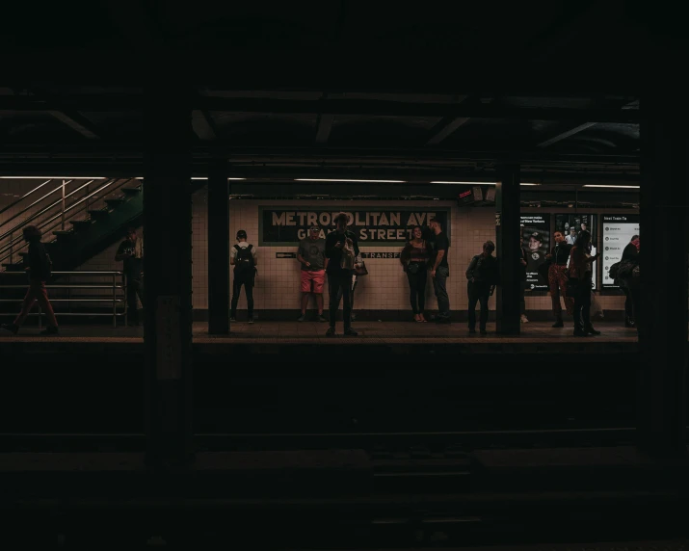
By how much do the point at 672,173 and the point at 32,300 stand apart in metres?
9.54

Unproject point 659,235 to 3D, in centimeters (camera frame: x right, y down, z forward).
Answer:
(247, -31, 482)

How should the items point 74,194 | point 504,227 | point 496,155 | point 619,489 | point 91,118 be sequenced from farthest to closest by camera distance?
point 74,194 → point 504,227 → point 496,155 → point 91,118 → point 619,489

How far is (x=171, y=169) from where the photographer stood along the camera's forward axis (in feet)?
15.1

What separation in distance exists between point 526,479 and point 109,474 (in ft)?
10.1

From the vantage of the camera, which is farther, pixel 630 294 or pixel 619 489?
pixel 630 294

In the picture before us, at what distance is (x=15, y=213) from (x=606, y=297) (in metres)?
14.0

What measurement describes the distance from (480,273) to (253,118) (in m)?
4.90

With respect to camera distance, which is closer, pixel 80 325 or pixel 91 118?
pixel 91 118

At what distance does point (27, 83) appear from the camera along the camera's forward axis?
4773 millimetres

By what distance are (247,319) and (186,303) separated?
8592 millimetres

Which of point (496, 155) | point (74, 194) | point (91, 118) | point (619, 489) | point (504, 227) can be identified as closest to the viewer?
point (619, 489)

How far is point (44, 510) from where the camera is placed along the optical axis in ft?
13.2

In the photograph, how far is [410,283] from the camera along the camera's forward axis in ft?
42.4

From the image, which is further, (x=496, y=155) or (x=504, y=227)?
(x=504, y=227)

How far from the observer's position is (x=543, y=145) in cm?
915

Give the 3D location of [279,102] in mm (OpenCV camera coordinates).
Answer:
(-522, -1397, 4973)

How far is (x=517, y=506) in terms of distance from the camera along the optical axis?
14.0 feet

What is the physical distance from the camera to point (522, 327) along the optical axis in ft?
41.1

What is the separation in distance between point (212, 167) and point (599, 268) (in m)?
8.86

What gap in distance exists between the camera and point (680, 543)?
3803 mm

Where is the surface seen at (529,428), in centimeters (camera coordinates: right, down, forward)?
(196, 162, 654)

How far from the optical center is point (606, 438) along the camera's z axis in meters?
6.02
